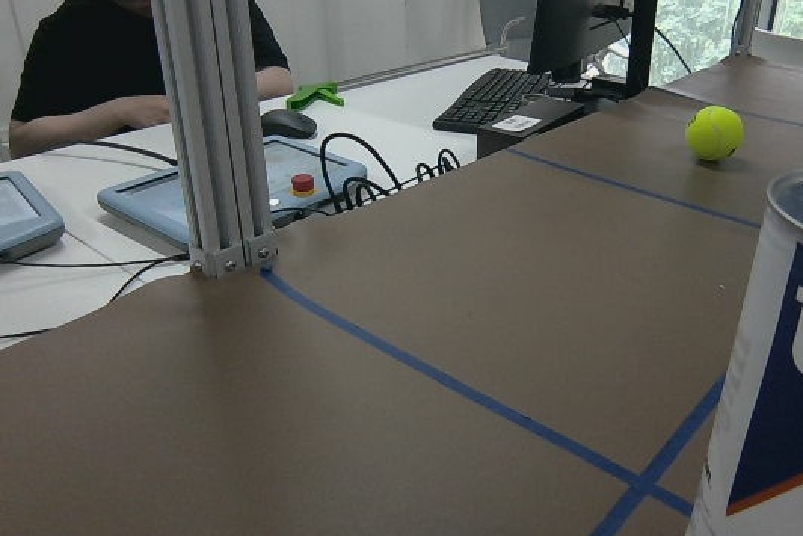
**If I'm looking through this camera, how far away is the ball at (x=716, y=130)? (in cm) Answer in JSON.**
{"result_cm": 85.1}

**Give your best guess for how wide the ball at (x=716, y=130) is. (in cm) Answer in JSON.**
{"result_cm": 6.5}

